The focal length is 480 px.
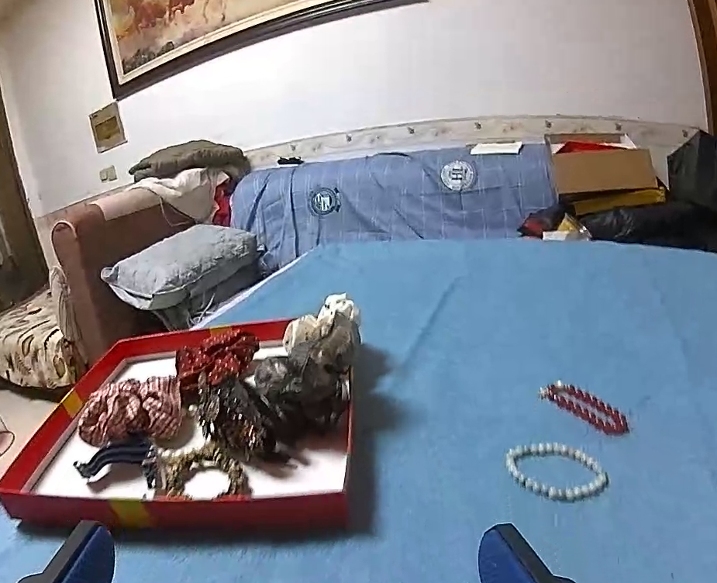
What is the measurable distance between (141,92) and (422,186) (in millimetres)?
1854

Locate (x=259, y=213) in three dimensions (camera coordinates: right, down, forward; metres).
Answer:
(-0.447, -0.369, 2.156)

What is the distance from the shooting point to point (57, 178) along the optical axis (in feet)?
10.100

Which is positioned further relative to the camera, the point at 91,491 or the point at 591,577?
the point at 91,491

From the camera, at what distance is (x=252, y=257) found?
2.085 m

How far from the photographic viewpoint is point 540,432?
31.7 cm

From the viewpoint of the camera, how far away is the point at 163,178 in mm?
2060

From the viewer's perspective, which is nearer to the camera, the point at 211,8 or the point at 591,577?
the point at 591,577

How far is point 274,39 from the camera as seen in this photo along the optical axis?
2.117 m

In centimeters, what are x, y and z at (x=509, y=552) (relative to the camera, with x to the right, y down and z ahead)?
(3.6, 5.5, 9.0)

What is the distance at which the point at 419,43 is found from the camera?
1891mm

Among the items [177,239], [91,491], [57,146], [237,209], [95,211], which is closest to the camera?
[91,491]

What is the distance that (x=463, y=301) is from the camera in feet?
1.864

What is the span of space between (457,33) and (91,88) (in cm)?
233.3

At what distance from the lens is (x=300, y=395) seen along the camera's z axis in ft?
1.032

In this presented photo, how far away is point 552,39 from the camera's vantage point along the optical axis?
5.472 feet

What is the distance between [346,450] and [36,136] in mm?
3926

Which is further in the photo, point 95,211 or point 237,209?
point 237,209

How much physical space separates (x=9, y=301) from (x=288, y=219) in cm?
267.0

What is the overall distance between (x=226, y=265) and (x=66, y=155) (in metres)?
2.103

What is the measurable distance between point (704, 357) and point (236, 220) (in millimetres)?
2085

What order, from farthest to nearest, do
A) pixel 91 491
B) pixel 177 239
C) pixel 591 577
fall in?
pixel 177 239 > pixel 91 491 > pixel 591 577

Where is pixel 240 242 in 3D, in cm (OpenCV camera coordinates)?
(-50.7, -22.5, 203.9)
